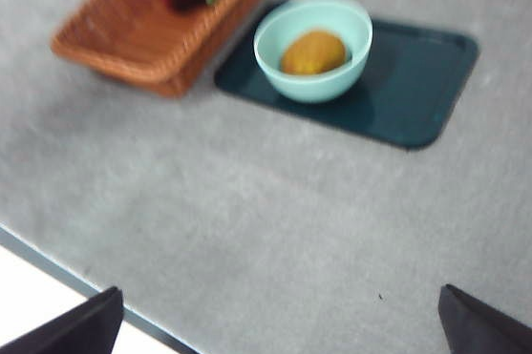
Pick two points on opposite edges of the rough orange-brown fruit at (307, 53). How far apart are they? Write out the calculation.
True size ≈ 6.7 cm
Edges: (281, 58), (345, 46)
Apparent size = √((345 − 281)² + (58 − 46)²) = 65 px
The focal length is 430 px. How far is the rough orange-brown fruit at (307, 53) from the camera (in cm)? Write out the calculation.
Distance from the camera = focal length × true size ÷ apparent size = 430 × 6.7 ÷ 65 = 44.3 cm
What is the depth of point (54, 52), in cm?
50.5
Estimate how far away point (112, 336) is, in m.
0.117
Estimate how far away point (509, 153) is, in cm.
39.7
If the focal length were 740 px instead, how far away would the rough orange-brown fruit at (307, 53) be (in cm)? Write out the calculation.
Distance from the camera = focal length × true size ÷ apparent size = 740 × 6.7 ÷ 65 = 76.3 cm
